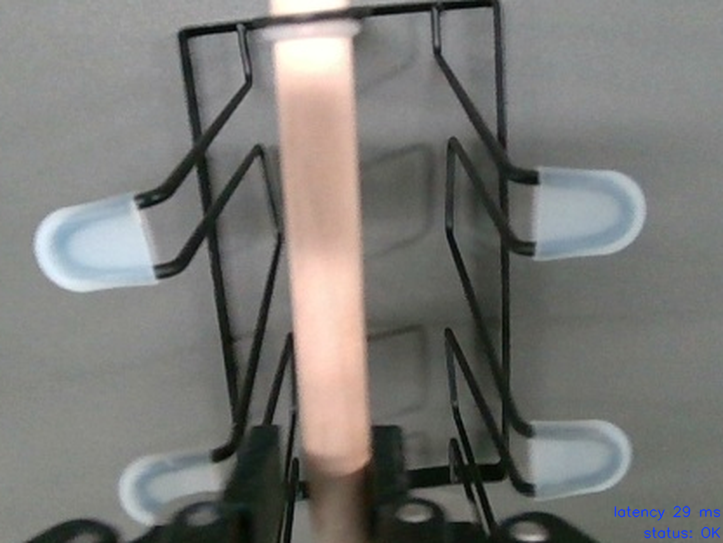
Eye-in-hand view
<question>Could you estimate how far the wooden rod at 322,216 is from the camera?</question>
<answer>Looks like 0.122 metres.</answer>
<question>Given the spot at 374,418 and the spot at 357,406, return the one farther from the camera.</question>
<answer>The more distant is the spot at 374,418.</answer>
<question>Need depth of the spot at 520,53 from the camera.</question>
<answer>Roughly 0.277 metres from the viewpoint.</answer>
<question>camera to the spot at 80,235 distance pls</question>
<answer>Around 0.145 metres.</answer>
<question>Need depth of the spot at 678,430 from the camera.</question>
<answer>Around 0.338 metres.</answer>
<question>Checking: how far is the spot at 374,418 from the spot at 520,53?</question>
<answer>My estimate is 0.182 metres.</answer>
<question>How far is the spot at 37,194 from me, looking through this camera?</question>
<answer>Depth: 0.293 metres.</answer>
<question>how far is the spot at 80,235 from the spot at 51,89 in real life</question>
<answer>0.165 metres or so.</answer>
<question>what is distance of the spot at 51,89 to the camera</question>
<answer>Approximately 0.278 metres.</answer>
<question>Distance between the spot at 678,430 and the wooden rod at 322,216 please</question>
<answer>Close to 0.287 metres.</answer>
